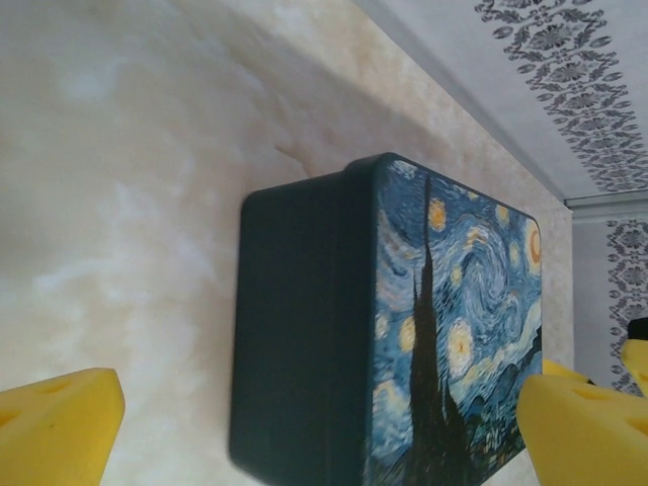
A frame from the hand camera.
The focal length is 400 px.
**Question:** How far apart, point to point, are the spot at pixel x=179, y=130 and the spot at pixel x=99, y=331?
[a] 8 centimeters
[b] 13 centimeters
**Answer:** a

**Question:** How far does the camera sit from the spot at pixel x=136, y=171?
[a] 7 centimeters
[b] 15 centimeters
**Answer:** b

**Question:** From the spot at pixel x=152, y=268, how far is the spot at pixel x=478, y=272?
[a] 8 centimeters
[b] 13 centimeters
**Answer:** b

**Question:** If you measured straight from the spot at pixel x=478, y=200 to the spot at pixel x=88, y=410 with a ruler, what would you get?
[a] 35 centimeters
[b] 16 centimeters
**Answer:** b

**Question:** How much more depth does the spot at pixel x=478, y=200 have than the spot at pixel x=88, y=410?
[a] 3 centimeters
[b] 18 centimeters
[c] 5 centimeters
[d] 10 centimeters
**Answer:** d

**Question:** From where the camera stands, is the spot at pixel x=99, y=331 or the spot at pixel x=478, y=272 closer?
[a] the spot at pixel x=478, y=272
[b] the spot at pixel x=99, y=331
**Answer:** b

**Question:** Camera distance of the spot at pixel x=179, y=130?
[a] 16 centimeters
[b] 25 centimeters
**Answer:** a

**Question:** i need the depth for the spot at pixel x=152, y=268
[a] 56 centimeters
[b] 29 centimeters
[c] 109 centimeters
[d] 15 centimeters
**Answer:** d

